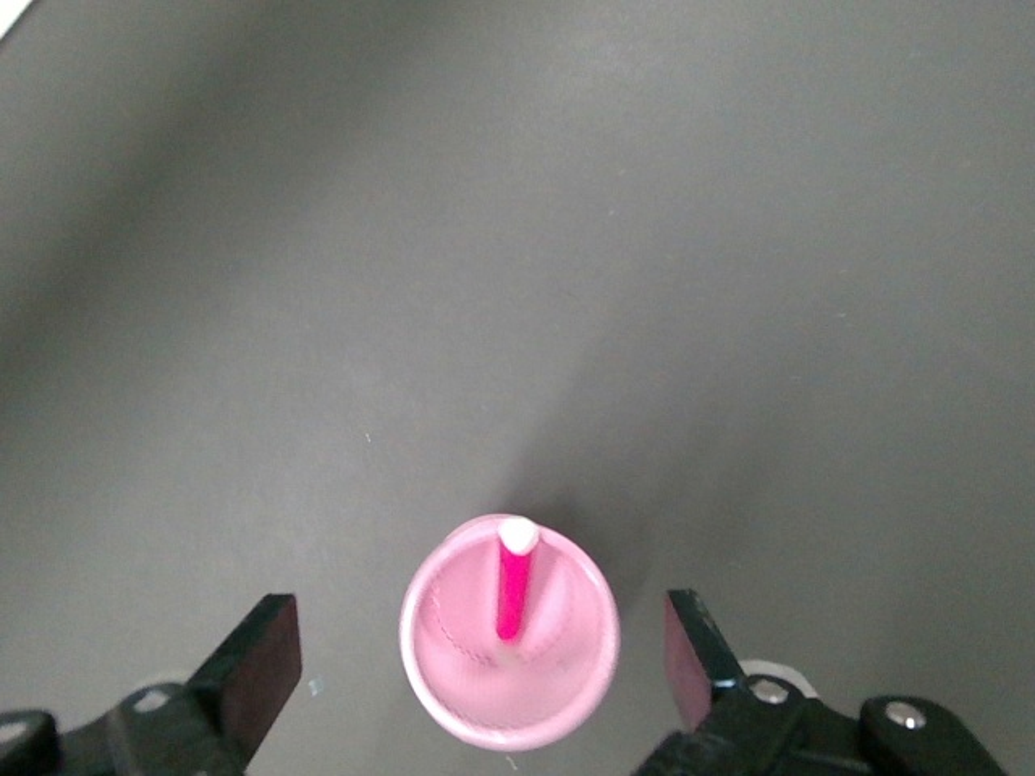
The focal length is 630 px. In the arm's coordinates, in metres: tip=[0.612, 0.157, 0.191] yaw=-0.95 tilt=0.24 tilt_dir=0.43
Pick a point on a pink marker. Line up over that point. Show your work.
Pink marker: at (519, 534)
Spot straight below the gripper: (489, 560)
Error right in the image ~ 0.013 m
Error up in the image ~ 0.019 m
Image right, in the arm's axes = (cos(yaw), sin(yaw)) = (cos(-0.95), sin(-0.95)) = (0.582, -0.813)
Image up, in the arm's axes = (-sin(yaw), cos(yaw)) = (0.813, 0.582)
Move = error right * image right + error up * image up = 0.013 * (0.582, -0.813) + 0.019 * (0.813, 0.582) = (0.023, 0.000) m
Target = tip + move = (0.612, 0.157) + (0.023, 0.000) = (0.635, 0.157) m
Length of the move = sqrt(0.023**2 + 0.000**2) = 0.023 m
Already lined up (within 0.02 m)? 0.023 >= 0.02, so no
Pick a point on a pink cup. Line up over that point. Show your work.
Pink cup: at (505, 695)
Spot straight below the gripper: (489, 560)
Error right in the image ~ 0.007 m
Error up in the image ~ -0.058 m
Image right, in the arm's axes = (cos(yaw), sin(yaw)) = (cos(-0.95), sin(-0.95)) = (0.582, -0.813)
Image up, in the arm's axes = (-sin(yaw), cos(yaw)) = (0.813, 0.582)
Move = error right * image right + error up * image up = 0.007 * (0.582, -0.813) + (-0.058) * (0.813, 0.582) = (-0.043, -0.039) m
Target = tip + move = (0.612, 0.157) + (-0.043, -0.039) = (0.569, 0.118) m
Length of the move = sqrt((-0.043)**2 + (-0.039)**2) = 0.058 m
Already lined up (within 0.02 m)? 0.058 >= 0.02, so no
